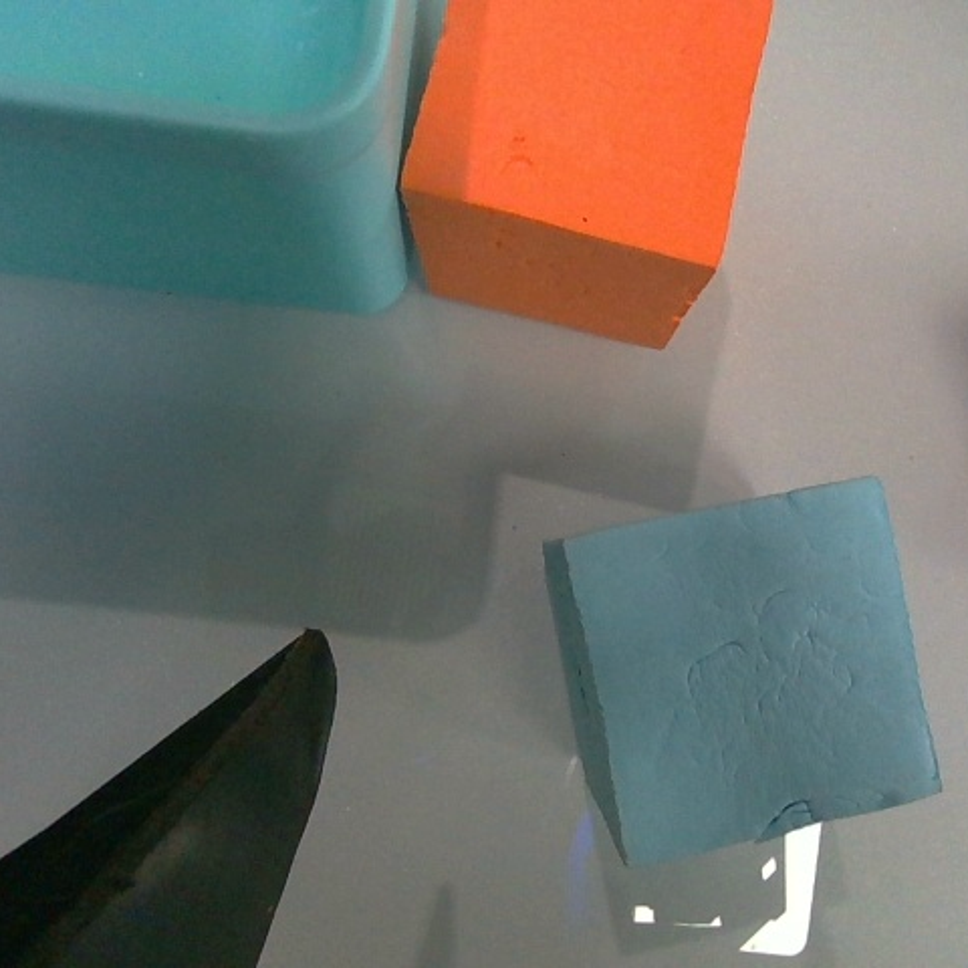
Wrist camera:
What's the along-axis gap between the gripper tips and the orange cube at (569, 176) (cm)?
8.3 centimetres.
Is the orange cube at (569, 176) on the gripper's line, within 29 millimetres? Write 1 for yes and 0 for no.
0
